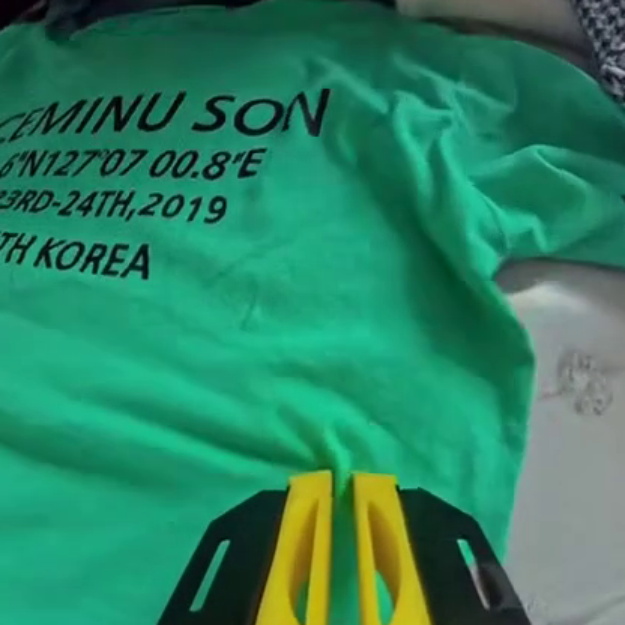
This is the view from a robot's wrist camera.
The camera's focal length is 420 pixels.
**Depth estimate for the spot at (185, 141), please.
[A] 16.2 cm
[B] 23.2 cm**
[B]

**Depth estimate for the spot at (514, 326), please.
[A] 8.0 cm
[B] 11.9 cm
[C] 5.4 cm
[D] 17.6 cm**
[D]

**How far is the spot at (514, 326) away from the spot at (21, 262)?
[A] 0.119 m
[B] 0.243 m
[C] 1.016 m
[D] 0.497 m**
[B]

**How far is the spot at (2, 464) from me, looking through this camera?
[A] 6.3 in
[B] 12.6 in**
[A]

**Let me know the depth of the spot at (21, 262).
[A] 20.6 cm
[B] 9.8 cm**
[A]

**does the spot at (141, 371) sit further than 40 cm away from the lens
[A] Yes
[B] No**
[B]

